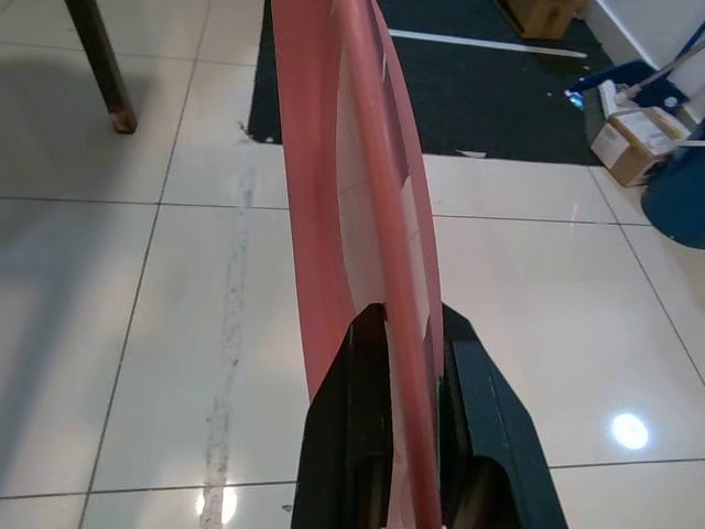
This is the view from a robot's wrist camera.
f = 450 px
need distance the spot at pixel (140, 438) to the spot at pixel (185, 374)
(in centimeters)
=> 11.2
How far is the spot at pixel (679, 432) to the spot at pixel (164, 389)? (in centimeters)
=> 89.0
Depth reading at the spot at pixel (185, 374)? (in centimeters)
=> 73.3
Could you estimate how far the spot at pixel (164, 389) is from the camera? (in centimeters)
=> 71.4
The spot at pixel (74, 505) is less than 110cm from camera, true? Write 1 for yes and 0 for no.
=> 1
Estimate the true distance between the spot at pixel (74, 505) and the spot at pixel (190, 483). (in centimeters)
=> 14.8
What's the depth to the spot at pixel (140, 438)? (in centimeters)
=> 66.7
